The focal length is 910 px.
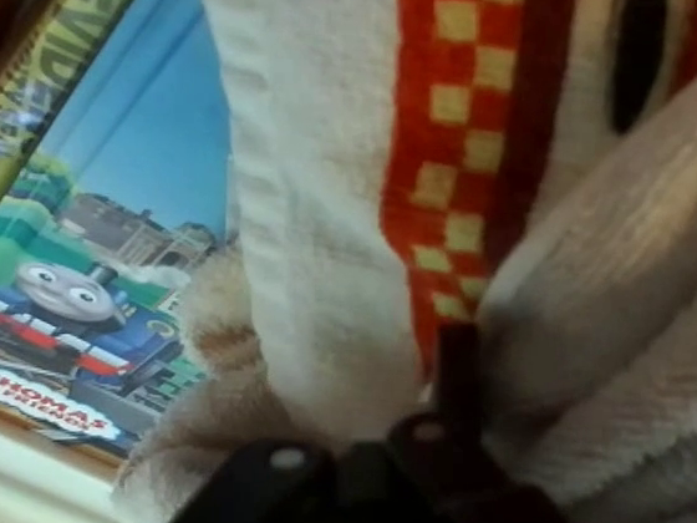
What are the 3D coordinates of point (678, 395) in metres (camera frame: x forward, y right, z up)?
(0.121, 0.045, -0.018)

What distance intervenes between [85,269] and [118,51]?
0.085m

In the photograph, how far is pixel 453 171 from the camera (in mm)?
147

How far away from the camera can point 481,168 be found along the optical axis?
0.146 m

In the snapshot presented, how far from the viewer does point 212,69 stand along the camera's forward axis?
0.190m

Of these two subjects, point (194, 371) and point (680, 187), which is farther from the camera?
point (194, 371)

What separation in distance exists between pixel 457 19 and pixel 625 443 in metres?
0.067

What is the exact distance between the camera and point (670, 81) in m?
0.133

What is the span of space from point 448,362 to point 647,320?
32mm

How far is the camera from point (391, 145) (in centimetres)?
14.7

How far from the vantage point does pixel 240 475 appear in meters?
0.115

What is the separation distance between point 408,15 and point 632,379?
6.3 centimetres

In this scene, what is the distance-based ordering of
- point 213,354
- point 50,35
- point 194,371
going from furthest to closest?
point 194,371
point 213,354
point 50,35

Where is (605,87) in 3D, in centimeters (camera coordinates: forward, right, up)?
(13.6, 3.9, 2.7)

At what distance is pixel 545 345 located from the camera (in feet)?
0.452

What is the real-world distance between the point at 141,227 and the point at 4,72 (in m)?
0.047

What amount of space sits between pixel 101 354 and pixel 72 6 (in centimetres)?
13.6

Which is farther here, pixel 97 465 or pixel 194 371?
pixel 97 465

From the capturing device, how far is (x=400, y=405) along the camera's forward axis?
0.571 ft

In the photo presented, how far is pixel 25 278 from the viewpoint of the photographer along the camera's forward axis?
0.894ft

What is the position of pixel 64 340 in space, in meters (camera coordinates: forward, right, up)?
(0.298, -0.087, -0.025)

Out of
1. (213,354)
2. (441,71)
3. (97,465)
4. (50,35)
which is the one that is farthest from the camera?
(97,465)

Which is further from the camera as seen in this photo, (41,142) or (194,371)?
(194,371)
